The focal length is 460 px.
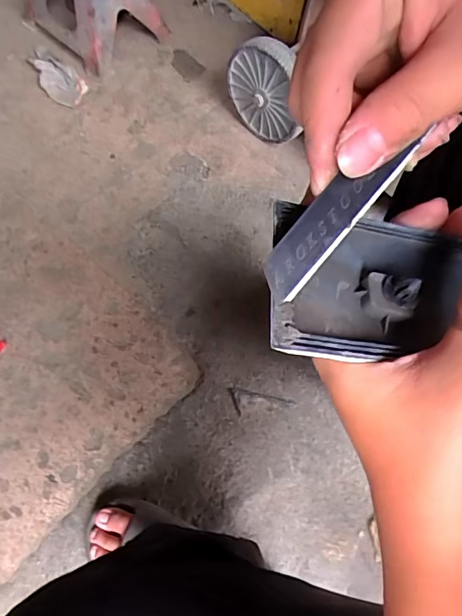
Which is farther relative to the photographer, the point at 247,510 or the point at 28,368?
the point at 28,368

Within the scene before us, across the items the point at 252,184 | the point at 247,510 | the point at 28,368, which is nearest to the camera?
the point at 247,510

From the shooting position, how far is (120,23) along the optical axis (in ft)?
3.56

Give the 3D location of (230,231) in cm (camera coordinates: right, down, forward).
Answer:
(-0.1, -14.8, 89.0)

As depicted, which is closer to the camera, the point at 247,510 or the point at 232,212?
the point at 247,510

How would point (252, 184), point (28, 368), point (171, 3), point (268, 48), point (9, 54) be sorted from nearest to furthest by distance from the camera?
1. point (28, 368)
2. point (268, 48)
3. point (252, 184)
4. point (9, 54)
5. point (171, 3)

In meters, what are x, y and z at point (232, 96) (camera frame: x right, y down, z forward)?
(0.004, -0.461, 1.007)

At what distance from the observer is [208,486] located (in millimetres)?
687

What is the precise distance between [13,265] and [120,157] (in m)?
0.31

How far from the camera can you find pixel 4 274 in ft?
2.67

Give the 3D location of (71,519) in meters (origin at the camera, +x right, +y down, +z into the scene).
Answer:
(-0.227, 0.301, 0.659)

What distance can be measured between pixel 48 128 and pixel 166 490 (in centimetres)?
77.1

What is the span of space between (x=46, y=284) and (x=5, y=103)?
0.48 m

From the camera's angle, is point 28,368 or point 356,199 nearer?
point 356,199

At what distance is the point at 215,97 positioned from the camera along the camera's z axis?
1072 mm

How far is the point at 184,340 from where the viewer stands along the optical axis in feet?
2.56

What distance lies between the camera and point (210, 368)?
0.77 meters

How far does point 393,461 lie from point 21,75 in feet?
3.86

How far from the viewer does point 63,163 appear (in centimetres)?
93.5

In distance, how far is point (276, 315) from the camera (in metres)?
0.18

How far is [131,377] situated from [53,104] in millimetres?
657

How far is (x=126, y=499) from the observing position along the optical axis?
0.66m

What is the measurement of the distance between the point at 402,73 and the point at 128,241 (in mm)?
744
